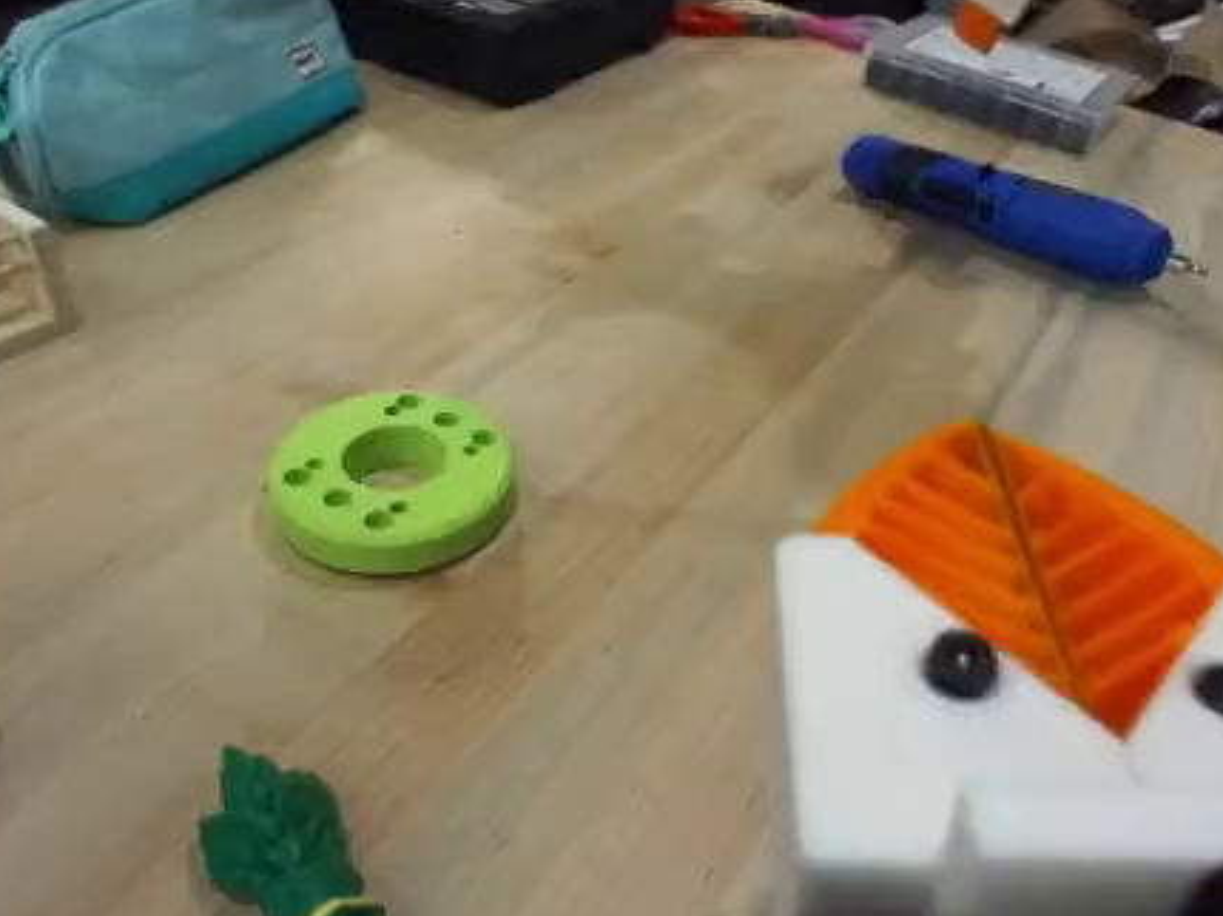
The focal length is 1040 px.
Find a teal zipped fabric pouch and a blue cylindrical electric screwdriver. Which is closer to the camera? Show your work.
Teal zipped fabric pouch: pixel (163, 75), depth ≈ 53.7 cm
Blue cylindrical electric screwdriver: pixel (1008, 209), depth ≈ 61.4 cm
Comparison: 53.7 < 61.4
Answer: teal zipped fabric pouch
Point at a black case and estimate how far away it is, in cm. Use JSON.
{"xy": [510, 7], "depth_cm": 69.2}
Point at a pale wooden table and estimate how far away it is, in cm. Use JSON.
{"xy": [652, 354], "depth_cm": 50.1}
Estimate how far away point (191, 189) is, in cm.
55.6
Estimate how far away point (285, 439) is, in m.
0.42
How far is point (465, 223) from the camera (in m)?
0.58
